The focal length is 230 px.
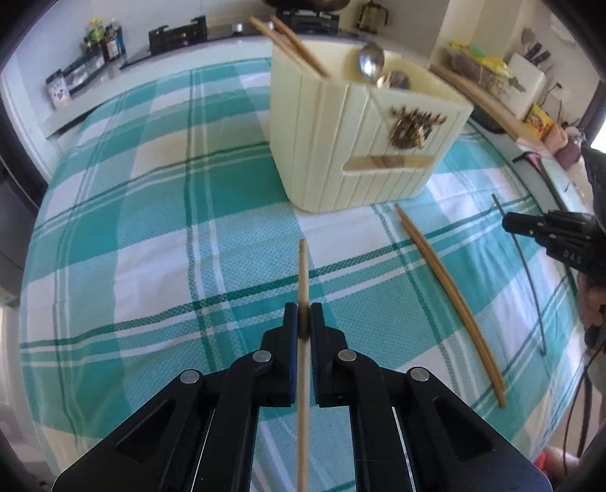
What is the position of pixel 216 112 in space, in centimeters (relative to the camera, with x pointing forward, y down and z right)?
(28.0, -19.9, -12.2)

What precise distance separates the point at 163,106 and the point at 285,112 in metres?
0.297

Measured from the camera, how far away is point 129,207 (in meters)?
0.192

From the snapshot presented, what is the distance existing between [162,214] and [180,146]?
10.7 cm

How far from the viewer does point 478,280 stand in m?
0.192

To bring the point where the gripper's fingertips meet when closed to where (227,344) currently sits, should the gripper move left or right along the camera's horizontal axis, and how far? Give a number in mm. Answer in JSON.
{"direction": "left", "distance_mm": 51}

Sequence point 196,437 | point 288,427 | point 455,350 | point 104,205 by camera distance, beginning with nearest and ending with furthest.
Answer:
point 196,437
point 288,427
point 455,350
point 104,205

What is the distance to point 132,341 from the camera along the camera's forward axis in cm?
13.7

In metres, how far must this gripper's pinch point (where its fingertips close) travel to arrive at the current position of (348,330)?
0.053

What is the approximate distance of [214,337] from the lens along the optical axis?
0.150 m

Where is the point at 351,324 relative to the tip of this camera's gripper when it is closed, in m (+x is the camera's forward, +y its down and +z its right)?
(0.034, 0.020, 0.037)

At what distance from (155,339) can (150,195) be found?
14.5 cm

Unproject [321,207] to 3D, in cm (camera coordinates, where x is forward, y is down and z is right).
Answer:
(19.9, -3.7, 1.7)

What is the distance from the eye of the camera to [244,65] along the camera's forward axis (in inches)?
14.74

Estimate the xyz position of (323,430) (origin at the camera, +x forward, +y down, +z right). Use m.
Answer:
(0.126, 0.124, 0.016)

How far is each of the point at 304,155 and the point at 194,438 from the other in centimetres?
16.6

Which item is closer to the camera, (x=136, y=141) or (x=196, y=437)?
(x=196, y=437)

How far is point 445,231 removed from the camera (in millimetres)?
216

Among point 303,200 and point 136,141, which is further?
point 136,141

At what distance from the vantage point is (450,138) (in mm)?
155

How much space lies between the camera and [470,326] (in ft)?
0.538

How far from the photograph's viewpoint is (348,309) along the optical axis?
170 mm

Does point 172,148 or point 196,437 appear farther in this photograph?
point 172,148

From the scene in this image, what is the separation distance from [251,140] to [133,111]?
11.16 inches

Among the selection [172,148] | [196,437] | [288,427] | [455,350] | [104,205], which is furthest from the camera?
[172,148]

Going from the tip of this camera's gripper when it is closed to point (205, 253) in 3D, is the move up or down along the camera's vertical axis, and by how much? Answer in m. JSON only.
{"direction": "up", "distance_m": 0.033}

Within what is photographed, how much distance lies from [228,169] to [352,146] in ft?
0.452
